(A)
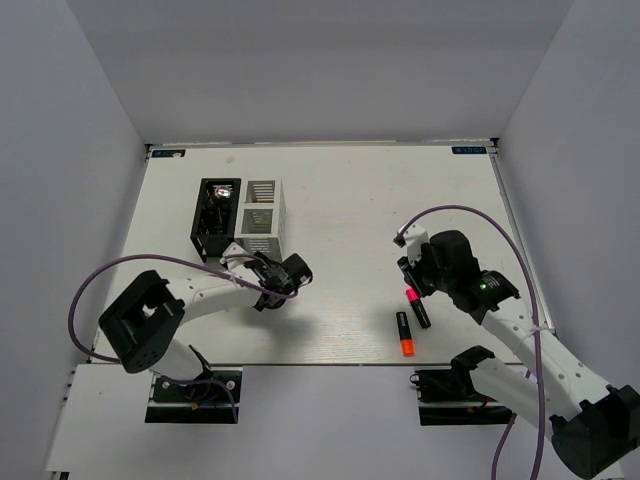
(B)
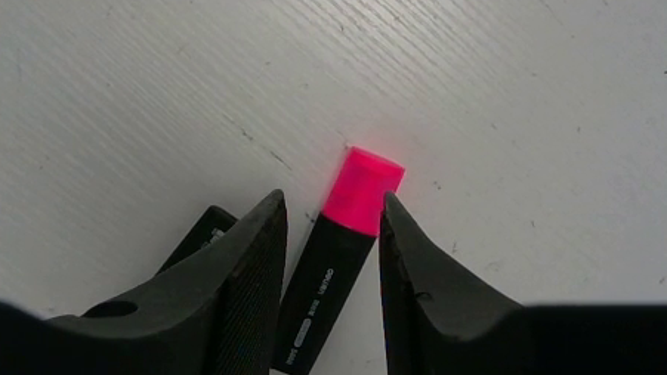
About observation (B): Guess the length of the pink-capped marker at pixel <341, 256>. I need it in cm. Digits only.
10.4
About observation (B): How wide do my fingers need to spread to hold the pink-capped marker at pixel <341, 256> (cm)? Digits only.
2.6
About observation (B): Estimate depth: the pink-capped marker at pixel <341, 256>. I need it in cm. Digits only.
25.1
